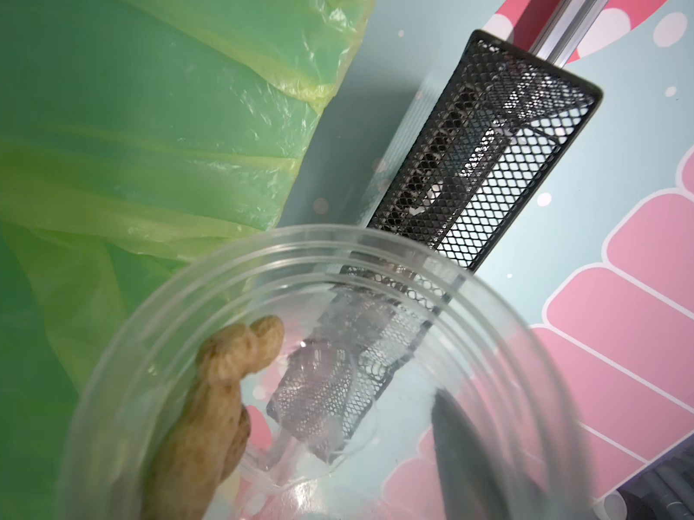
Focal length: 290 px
distant one of the spot at x=168, y=483, the spot at x=128, y=139 ... the spot at x=128, y=139
d(the spot at x=146, y=494, the spot at x=88, y=195) ... 5 in
spatial distance the spot at x=501, y=17 to the spot at x=519, y=281 ... 12 in
the spot at x=223, y=64 vs the spot at x=501, y=17 nearer ... the spot at x=223, y=64
depth at the spot at x=88, y=195 ... 5 in
the spot at x=146, y=494/the spot at x=519, y=281 farther from lens ... the spot at x=519, y=281
the spot at x=128, y=139 → the spot at x=168, y=483 length ... 5 in
